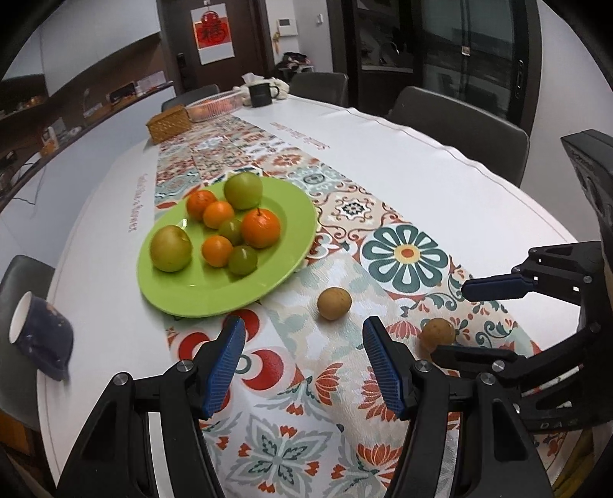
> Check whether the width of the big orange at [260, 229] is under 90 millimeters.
Yes.
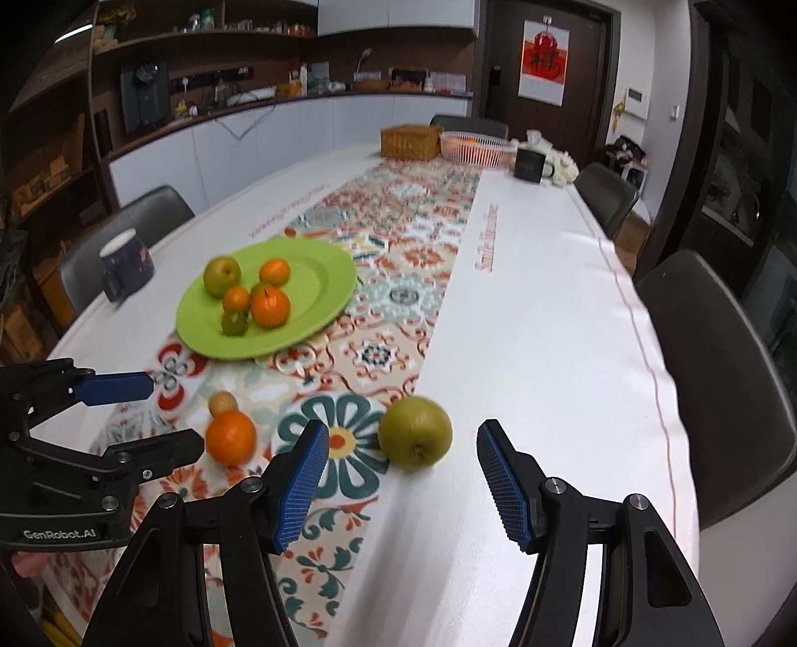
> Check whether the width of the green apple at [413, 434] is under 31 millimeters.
No.
